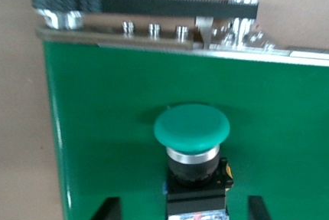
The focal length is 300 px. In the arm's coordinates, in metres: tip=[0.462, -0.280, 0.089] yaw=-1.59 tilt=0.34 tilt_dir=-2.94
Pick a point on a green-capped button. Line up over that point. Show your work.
Green-capped button: at (193, 166)
Going straight down, the gripper lands at: (185, 206)
Gap right in the picture ≈ 0.006 m
Gap up in the picture ≈ 0.024 m
Picture right, in the arm's axes = (cos(yaw), sin(yaw)) = (cos(-1.59), sin(-1.59)) = (-0.019, -1.000)
Picture up, in the arm's axes = (-sin(yaw), cos(yaw)) = (1.000, -0.019)
Move = gap right * picture right + gap up * picture up = 0.006 * (-0.019, -1.000) + 0.024 * (1.000, -0.019) = (0.024, -0.006) m
New position = tip + move = (0.462, -0.280) + (0.024, -0.006) = (0.486, -0.286) m
Length of the move = sqrt(0.024^2 + (-0.006)^2) = 0.025 m
Lined up to begin with (within 0.02 m)? 0.025 >= 0.02, so no
